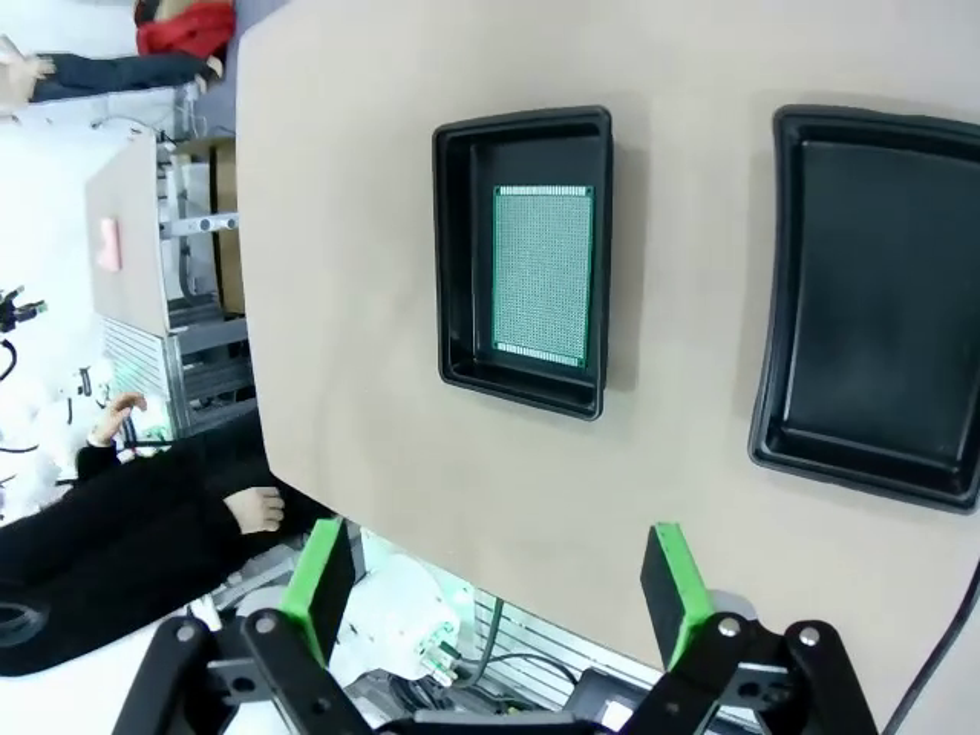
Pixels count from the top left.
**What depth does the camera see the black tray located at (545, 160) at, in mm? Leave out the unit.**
341

